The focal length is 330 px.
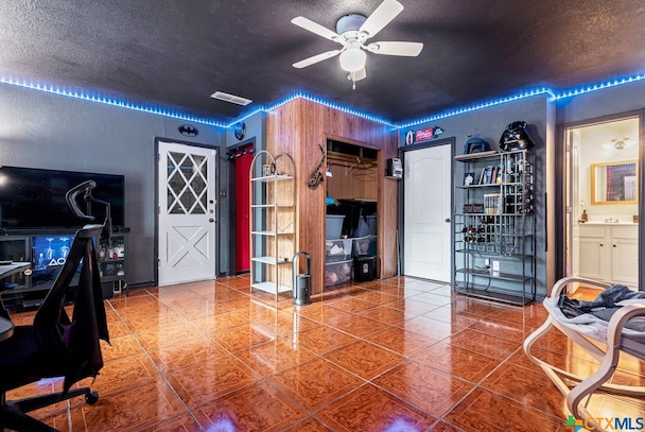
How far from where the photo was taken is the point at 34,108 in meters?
3.96

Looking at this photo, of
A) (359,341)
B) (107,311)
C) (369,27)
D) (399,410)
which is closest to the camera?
(399,410)

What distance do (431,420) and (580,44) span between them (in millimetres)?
3336

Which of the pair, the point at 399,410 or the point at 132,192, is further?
the point at 132,192

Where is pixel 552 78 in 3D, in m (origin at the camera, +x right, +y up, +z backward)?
(2.55, 1.53, -3.69)

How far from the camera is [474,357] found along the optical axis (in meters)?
2.43

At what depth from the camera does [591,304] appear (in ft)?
6.72

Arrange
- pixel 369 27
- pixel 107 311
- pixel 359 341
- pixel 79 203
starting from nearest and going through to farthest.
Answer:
pixel 369 27 → pixel 359 341 → pixel 107 311 → pixel 79 203

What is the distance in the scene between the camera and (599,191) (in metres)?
5.28

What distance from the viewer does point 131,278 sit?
183 inches

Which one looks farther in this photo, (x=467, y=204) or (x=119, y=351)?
(x=467, y=204)

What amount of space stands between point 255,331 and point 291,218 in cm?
170

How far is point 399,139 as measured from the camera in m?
5.69

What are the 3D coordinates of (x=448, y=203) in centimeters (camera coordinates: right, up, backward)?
(190, 19, -499)

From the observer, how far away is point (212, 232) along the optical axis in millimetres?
5430

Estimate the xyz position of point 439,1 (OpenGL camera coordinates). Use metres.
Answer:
(0.83, 1.52, -2.36)

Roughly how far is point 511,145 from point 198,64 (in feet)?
12.0

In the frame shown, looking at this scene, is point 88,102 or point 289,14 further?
point 88,102

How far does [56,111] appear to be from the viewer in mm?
4100

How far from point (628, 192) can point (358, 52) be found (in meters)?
5.08

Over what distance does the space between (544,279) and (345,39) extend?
11.9 feet

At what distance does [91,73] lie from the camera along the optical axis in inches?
141

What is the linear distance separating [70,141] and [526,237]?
234 inches
